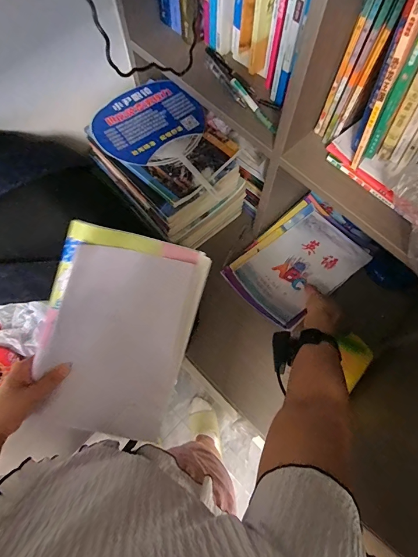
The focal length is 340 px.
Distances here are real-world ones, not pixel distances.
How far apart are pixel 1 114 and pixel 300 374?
2.063 feet

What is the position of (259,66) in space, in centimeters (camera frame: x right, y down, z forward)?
(8.8, -36.7, 58.0)

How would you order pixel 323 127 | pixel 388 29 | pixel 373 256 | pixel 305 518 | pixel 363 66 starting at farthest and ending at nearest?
pixel 373 256, pixel 323 127, pixel 363 66, pixel 388 29, pixel 305 518

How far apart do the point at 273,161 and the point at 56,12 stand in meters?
0.391

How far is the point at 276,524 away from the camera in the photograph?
0.752 feet

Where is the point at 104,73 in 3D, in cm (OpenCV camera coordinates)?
(-19.4, -38.1, 62.3)

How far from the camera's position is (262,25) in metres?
0.522

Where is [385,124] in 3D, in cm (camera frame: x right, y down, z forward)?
(23.2, -20.3, 44.3)

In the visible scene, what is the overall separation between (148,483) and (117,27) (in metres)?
0.692

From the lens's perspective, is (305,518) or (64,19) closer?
(305,518)

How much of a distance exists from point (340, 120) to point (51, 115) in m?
0.503

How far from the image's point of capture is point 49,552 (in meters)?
0.219

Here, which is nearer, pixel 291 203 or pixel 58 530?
pixel 58 530

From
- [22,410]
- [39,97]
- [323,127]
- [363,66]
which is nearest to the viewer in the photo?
[363,66]

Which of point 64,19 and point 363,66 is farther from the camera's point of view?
point 64,19

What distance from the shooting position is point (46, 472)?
321 millimetres

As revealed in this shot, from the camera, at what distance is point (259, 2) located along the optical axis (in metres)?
0.493

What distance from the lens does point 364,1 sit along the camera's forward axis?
37.0cm

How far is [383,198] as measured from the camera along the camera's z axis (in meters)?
0.492

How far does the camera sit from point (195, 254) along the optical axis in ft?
1.683

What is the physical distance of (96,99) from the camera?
65.3 centimetres

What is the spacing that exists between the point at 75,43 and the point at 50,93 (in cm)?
9.2

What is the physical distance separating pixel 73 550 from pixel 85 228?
1.143 feet
